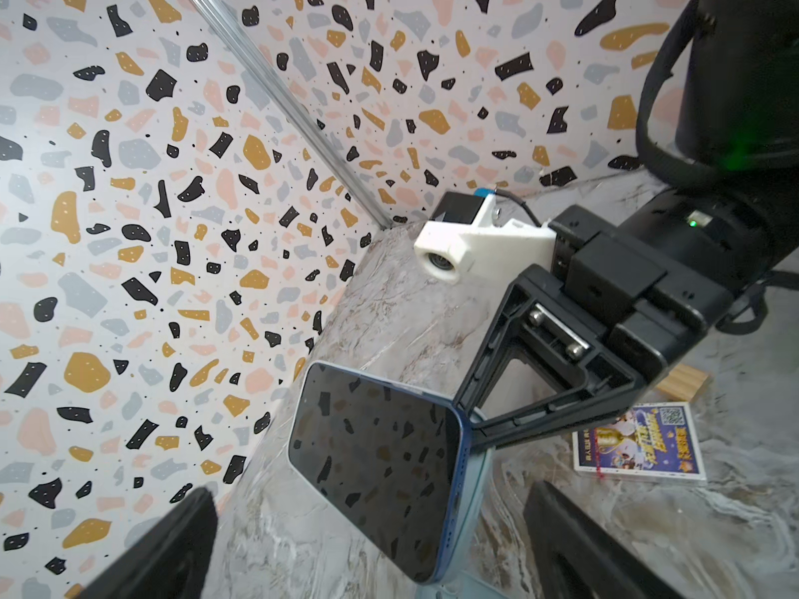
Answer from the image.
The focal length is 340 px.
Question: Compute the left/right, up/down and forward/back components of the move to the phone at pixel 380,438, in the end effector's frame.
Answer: Right 0.008 meters, down 0.045 meters and forward 0.069 meters.

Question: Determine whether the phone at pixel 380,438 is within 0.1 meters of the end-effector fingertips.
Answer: Yes.

